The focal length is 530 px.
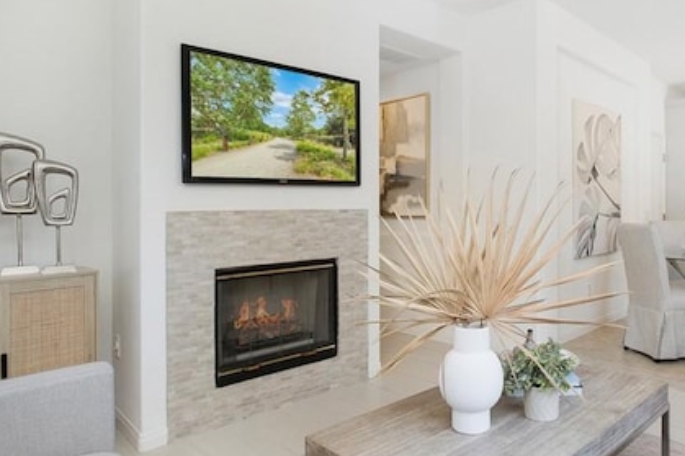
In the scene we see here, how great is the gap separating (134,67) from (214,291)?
3.98 feet

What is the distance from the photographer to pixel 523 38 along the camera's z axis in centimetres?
387

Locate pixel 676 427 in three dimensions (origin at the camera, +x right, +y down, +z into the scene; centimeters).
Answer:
(174, 104, 263)

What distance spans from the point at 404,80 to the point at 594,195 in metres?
2.04

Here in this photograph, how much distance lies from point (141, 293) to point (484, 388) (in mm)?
1813

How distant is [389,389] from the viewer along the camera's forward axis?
11.1 feet

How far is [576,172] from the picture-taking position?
4.33m

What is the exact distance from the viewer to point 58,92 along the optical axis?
118 inches

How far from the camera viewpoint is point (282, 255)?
3163mm

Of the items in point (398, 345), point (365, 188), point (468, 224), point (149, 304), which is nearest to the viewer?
point (468, 224)

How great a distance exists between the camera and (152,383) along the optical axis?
2766 mm

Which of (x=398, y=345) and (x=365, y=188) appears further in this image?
(x=398, y=345)

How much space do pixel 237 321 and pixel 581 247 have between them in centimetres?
305

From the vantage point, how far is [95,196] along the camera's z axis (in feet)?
10.2

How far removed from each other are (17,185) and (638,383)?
3.04 metres

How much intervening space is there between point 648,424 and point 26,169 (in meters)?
3.06

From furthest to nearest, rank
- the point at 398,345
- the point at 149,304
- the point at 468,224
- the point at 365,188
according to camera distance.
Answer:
1. the point at 398,345
2. the point at 365,188
3. the point at 149,304
4. the point at 468,224

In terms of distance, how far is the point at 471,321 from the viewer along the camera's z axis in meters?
1.60

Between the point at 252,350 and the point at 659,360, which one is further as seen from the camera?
the point at 659,360

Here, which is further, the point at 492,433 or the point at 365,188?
the point at 365,188

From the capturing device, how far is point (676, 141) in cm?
648

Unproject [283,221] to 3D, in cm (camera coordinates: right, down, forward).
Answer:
(-33, -5, 316)

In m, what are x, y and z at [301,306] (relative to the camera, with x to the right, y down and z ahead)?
(-0.23, 0.47, 3.34)
